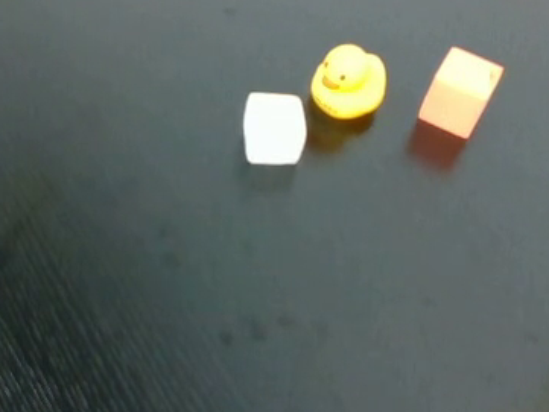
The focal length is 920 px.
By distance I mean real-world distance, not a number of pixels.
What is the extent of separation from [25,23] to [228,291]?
0.244 m

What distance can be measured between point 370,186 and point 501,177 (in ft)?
0.289

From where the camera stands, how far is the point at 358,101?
60.4cm

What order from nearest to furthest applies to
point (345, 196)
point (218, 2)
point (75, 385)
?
1. point (75, 385)
2. point (345, 196)
3. point (218, 2)

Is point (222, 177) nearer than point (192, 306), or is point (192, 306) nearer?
point (192, 306)

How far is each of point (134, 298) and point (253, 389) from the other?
3.23 inches

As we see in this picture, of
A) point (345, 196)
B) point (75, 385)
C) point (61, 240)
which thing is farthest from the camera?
point (345, 196)

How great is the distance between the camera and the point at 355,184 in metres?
0.578

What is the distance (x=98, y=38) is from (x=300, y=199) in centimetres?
18.1

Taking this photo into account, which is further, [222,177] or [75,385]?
[222,177]

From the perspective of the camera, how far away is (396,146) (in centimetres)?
60.5

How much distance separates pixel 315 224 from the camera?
552 millimetres

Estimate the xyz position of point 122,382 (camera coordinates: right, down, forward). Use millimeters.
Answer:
(-77, 90, 460)

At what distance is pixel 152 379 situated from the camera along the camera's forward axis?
464 mm

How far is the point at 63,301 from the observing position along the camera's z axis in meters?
0.483

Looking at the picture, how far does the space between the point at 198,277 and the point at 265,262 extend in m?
0.041

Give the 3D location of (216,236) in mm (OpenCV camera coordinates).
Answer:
(-33, 18, 532)

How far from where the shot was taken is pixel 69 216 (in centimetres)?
52.0

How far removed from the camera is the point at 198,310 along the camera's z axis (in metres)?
0.496

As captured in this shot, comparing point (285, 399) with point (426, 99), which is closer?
point (285, 399)

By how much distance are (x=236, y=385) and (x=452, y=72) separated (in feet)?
0.846

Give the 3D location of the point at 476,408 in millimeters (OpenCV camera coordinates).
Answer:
(106, 108, 496)

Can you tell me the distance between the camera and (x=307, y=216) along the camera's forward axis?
21.84 inches
